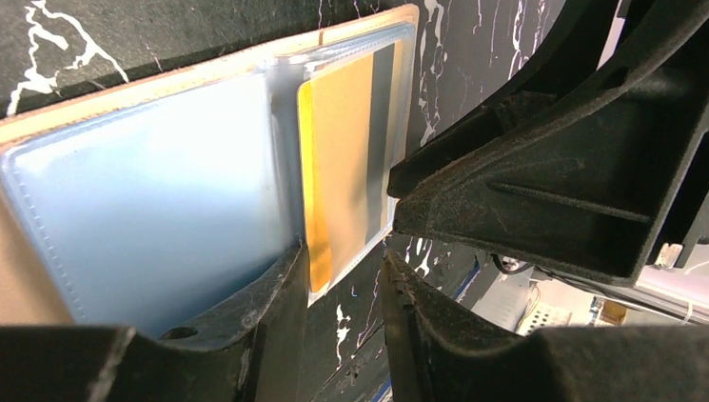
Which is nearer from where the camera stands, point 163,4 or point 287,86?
point 163,4

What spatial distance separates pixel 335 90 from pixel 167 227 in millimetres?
64

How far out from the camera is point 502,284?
0.550m

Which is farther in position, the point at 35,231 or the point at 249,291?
the point at 249,291

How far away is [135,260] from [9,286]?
22mm

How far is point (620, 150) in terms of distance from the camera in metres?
0.132

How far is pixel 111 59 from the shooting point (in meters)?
0.084

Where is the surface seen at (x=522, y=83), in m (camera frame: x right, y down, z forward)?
(0.068, -0.047, 0.167)

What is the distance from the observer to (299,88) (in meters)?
0.116

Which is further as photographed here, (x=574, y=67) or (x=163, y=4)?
(x=574, y=67)

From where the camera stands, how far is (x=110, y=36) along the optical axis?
82mm

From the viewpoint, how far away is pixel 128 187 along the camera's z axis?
84 mm

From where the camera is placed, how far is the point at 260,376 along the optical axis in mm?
67

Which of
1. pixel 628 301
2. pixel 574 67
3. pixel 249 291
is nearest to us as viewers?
pixel 249 291

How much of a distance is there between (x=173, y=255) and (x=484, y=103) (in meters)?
0.134

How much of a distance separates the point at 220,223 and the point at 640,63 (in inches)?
4.89

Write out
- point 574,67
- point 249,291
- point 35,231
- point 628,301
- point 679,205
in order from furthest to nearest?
point 628,301
point 574,67
point 679,205
point 249,291
point 35,231

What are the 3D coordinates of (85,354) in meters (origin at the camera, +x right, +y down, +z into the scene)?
(-0.021, 0.012, 0.031)

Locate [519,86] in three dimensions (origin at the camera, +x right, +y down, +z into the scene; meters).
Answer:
(0.067, -0.046, 0.167)

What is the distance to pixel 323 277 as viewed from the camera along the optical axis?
6.27 inches

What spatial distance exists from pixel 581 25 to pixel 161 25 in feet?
0.494

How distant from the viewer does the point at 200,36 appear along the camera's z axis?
0.321ft

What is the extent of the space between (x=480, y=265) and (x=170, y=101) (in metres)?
0.365
